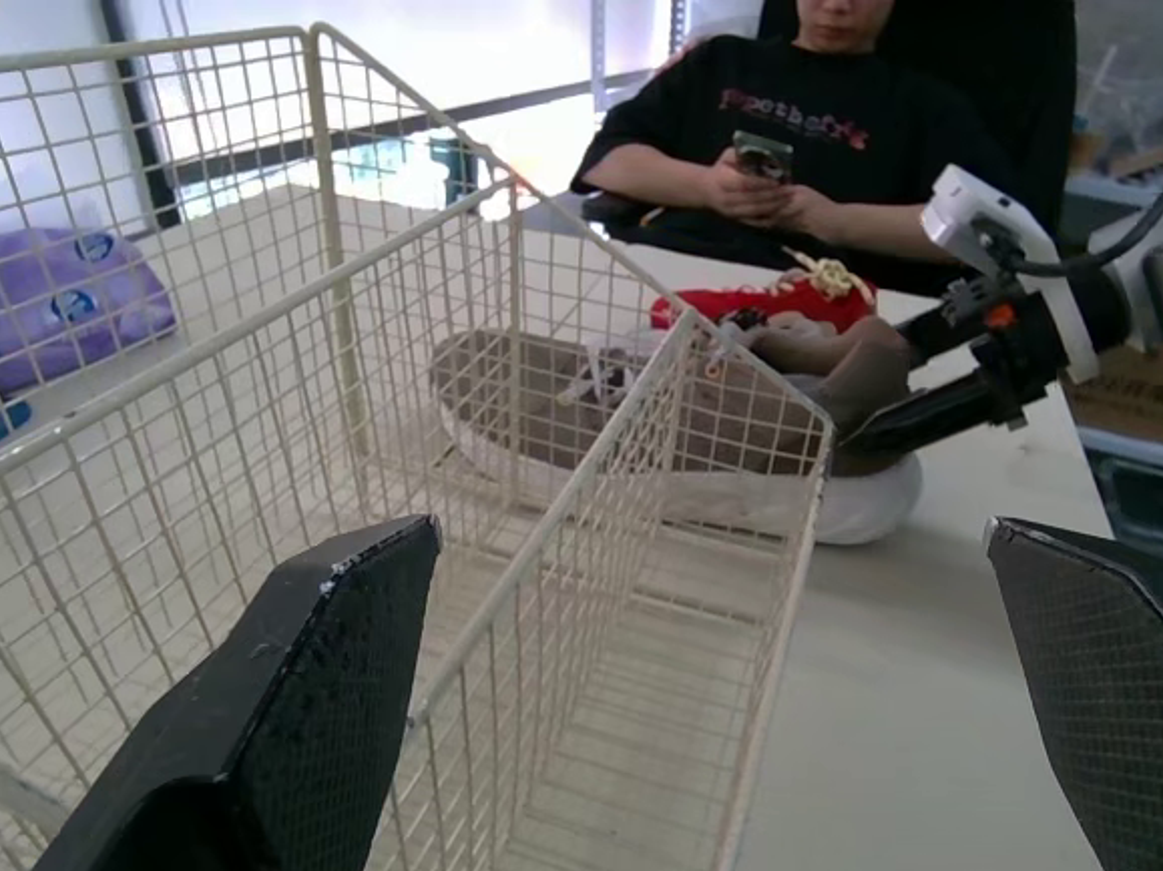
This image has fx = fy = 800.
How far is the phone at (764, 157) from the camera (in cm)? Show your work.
Physical span ≈ 7.1 cm
Edges: (736, 149), (789, 165)
Span in the image = √((789 - 736)² + (165 - 149)²) = 55 px
Distance from the camera = focal length · physical span / span in the image = 800 · 7.1 / 55 = 103.3 cm
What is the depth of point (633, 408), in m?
0.248
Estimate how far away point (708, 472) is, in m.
0.389
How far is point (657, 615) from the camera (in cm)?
37.2
